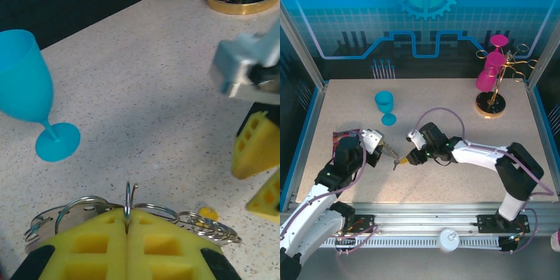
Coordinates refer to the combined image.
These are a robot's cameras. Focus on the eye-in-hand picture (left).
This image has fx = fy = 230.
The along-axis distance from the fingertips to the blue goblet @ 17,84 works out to 163 mm.
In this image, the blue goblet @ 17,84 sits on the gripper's left.
